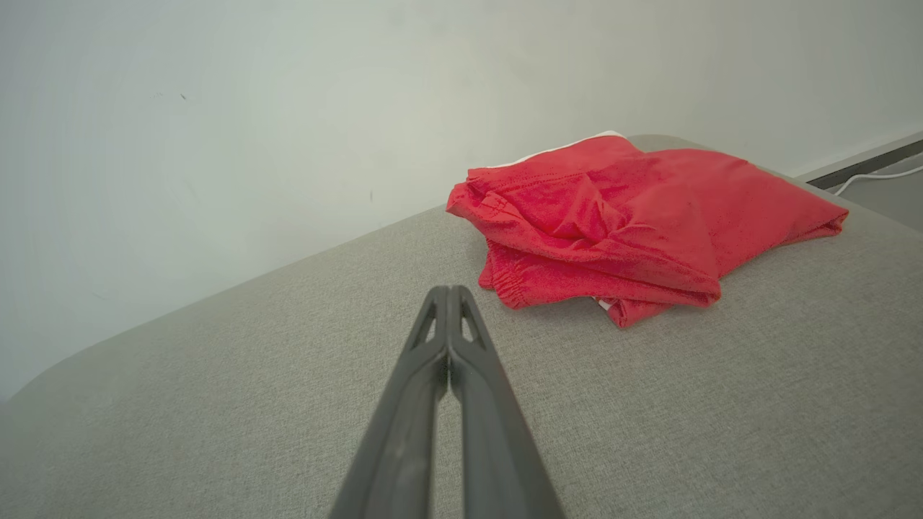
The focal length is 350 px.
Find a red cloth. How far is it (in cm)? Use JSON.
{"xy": [616, 224], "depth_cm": 20.5}
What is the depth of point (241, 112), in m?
0.512
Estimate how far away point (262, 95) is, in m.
0.505
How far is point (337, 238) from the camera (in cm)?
63.3
